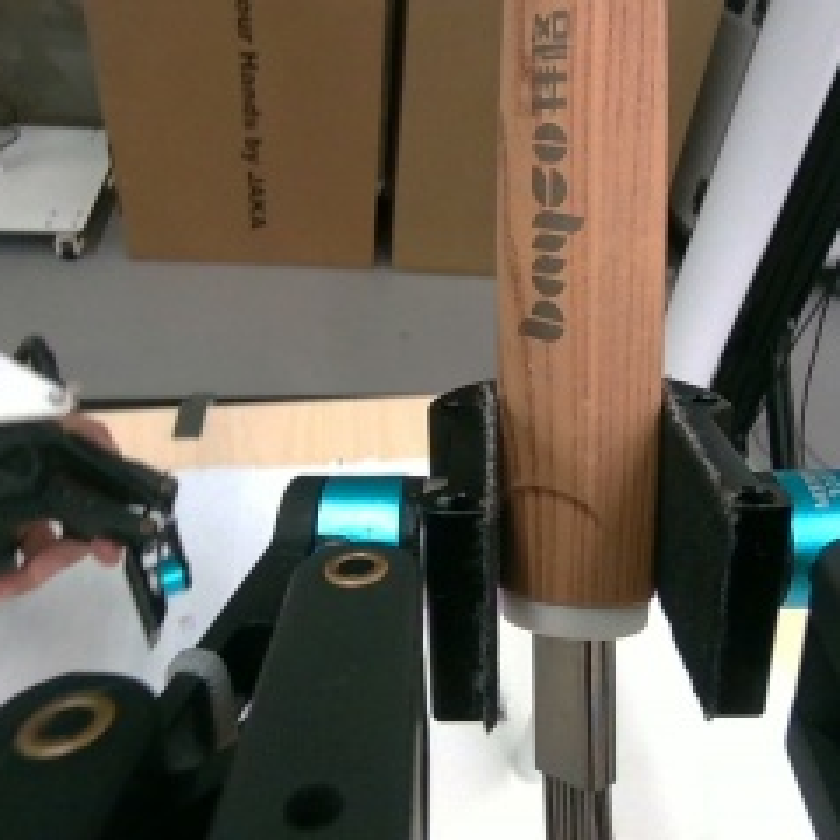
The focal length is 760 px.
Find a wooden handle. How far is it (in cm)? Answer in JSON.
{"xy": [582, 96], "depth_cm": 9.0}
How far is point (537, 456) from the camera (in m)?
0.094
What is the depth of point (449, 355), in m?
1.869
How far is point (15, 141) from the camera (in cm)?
223.5
